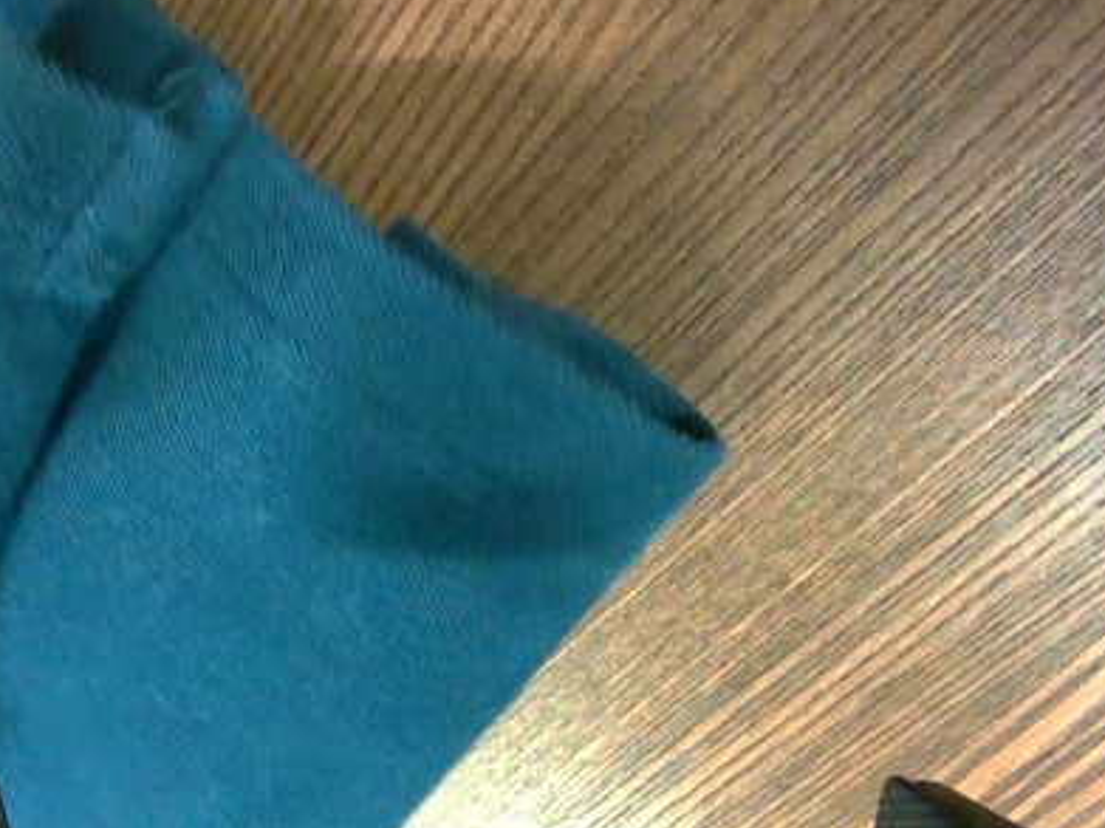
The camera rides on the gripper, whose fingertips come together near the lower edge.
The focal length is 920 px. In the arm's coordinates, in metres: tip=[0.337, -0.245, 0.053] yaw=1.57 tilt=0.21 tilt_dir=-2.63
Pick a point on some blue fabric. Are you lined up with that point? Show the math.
Blue fabric: at (108, 490)
Going straight down, the gripper lands at: (499, 611)
Error right in the picture ≈ -0.064 m
Error up in the picture ≈ 0.019 m
Picture right, in the arm's axes = (cos(yaw), sin(yaw)) = (cos(1.57), sin(1.57)) = (0.001, 1.000)
Picture up, in the arm's axes = (-sin(yaw), cos(yaw)) = (-1.000, 0.001)
Move = error right · picture right + error up · picture up = -0.064 · (0.001, 1.000) + 0.019 · (-1.000, 0.001) = (-0.019, -0.064) m
New position = tip + move = (0.337, -0.245) + (-0.019, -0.064) = (0.318, -0.309) m
Distance to move = √((-0.019)² + (-0.064)²) = 0.067 m
Lined up (within 0.02 m)? 0.067 ≥ 0.02, so no
